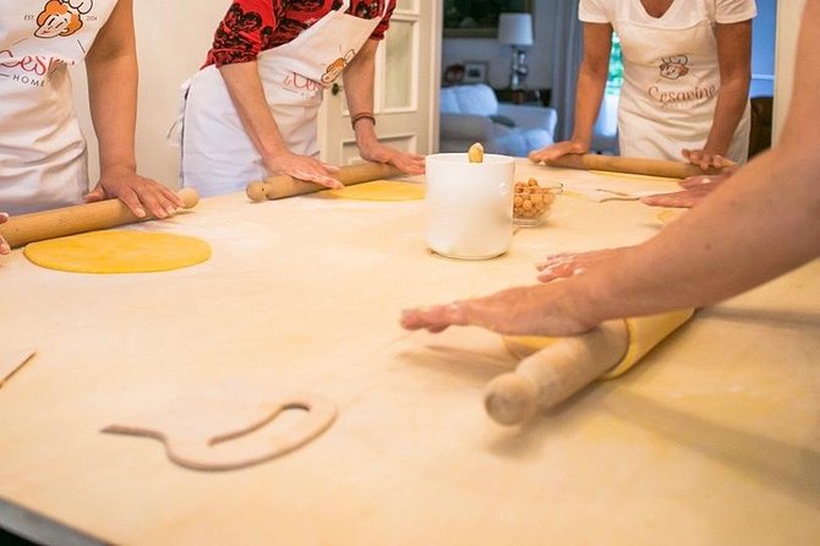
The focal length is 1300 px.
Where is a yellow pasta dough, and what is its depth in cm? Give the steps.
Pixel: (119, 251)
Opposite edges: (23, 251), (209, 251)
Size in pixels = 209 − 23 = 186 px
Physical size ≈ 27.6 cm
Distance from the camera = focal length × physical size / size in pixels = 1300 × 27.6 / 186 = 192.9 cm
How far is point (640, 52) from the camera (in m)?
3.135
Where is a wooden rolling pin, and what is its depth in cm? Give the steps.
Pixel: (573, 362)
Opposite edges: (485, 404), (693, 309)
Size in pixels = √((693 − 485)² + (404 − 309)²) = 229 px
Physical size ≈ 25.3 cm
Distance from the camera = focal length × physical size / size in pixels = 1300 × 25.3 / 229 = 143.6 cm
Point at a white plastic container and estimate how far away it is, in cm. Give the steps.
Pixel: (469, 205)
Opposite edges: (465, 153), (471, 258)
Size in pixels = √((471 − 465)² + (258 − 153)²) = 105 px
Physical size ≈ 15.8 cm
Distance from the camera = focal length × physical size / size in pixels = 1300 × 15.8 / 105 = 195.6 cm
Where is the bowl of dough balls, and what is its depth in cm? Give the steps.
Pixel: (534, 201)
Opposite edges: (513, 220), (552, 183)
Size in pixels = √((552 − 513)² + (220 − 183)²) = 54 px
Physical size ≈ 9.2 cm
Distance from the camera = focal length × physical size / size in pixels = 1300 × 9.2 / 54 = 221.5 cm
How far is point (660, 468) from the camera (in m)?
1.359
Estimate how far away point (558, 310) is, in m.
1.485
